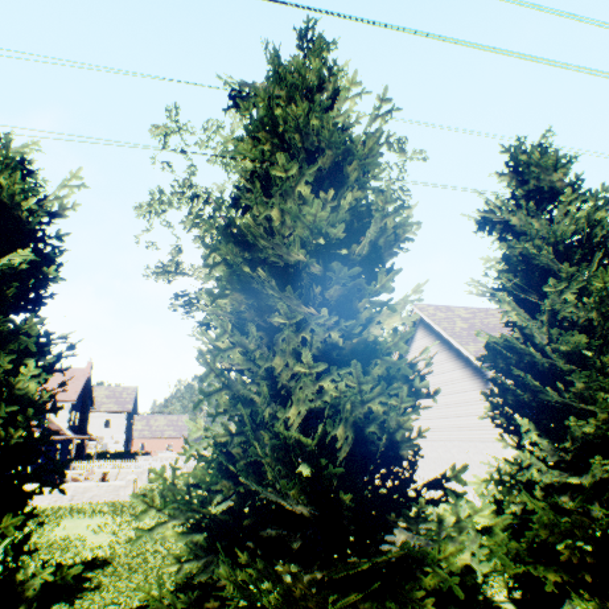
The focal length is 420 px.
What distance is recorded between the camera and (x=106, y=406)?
63.5 m

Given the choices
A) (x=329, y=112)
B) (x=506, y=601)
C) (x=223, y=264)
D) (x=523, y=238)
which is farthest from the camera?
(x=506, y=601)

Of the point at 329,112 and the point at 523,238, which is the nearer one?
the point at 329,112

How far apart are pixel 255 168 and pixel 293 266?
251 centimetres

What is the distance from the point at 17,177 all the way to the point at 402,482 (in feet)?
26.3

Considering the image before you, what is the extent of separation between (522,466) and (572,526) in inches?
45.4

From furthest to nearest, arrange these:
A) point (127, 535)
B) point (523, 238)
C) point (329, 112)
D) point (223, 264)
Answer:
point (127, 535)
point (523, 238)
point (329, 112)
point (223, 264)

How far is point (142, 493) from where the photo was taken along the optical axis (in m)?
22.7

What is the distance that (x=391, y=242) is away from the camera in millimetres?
7012

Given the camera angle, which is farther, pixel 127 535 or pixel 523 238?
pixel 127 535

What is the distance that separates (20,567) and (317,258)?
5.76 metres

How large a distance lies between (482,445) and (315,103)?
17.8 m

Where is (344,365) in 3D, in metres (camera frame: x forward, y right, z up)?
(6.49, 0.60, -0.93)

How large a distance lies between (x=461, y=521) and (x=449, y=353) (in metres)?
18.3

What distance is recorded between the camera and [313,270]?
6580 millimetres

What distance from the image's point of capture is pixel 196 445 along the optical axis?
7.32 metres

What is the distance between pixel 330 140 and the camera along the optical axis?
6949 mm

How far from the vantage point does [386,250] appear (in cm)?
710

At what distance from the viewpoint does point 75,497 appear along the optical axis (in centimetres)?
1970

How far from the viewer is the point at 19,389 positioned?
17.7 ft

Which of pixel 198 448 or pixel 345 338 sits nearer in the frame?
pixel 345 338

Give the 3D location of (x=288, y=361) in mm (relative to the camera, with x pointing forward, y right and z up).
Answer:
(6242, -241, -837)

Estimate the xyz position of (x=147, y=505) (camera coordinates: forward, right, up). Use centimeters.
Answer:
(584, -220, -281)
